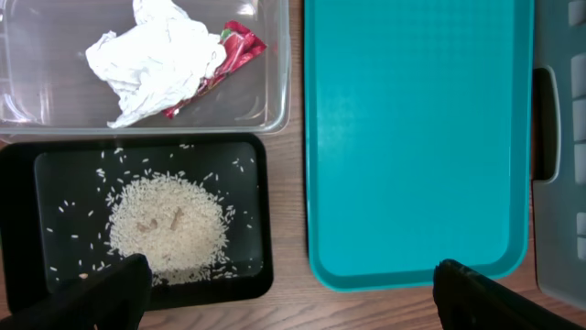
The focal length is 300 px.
* **alignment offset from the gripper axis to the teal tray seen at (417, 64):** Right 160mm, then up 22mm
* **the black tray seen at (48, 169) left-right relation to gripper:** Left
* **end effector advance needed to reach the black tray seen at (48, 169):** 224mm
